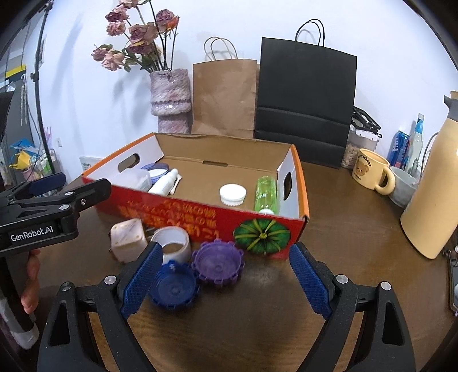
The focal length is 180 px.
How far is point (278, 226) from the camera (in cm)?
15.8
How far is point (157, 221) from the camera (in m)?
0.20
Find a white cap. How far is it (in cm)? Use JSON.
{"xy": [232, 194], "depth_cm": 27.1}
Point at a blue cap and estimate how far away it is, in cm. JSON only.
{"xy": [173, 289], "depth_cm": 15.3}
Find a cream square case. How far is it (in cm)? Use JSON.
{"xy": [128, 239], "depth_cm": 16.9}
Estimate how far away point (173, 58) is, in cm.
46.0
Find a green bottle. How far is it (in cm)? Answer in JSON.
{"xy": [266, 193], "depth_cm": 24.8}
